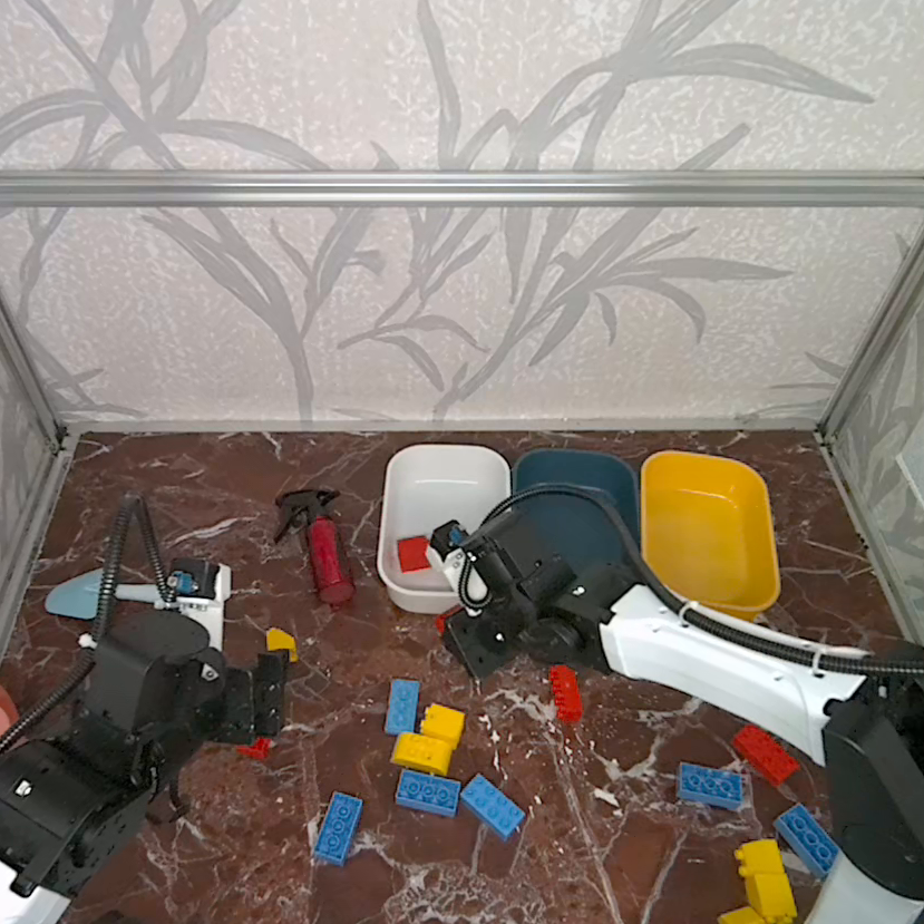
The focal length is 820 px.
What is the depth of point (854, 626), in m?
1.02
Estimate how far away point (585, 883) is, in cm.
82.5
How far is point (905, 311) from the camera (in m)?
1.08
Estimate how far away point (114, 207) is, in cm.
99.9
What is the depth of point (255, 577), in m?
1.06
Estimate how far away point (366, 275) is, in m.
1.08
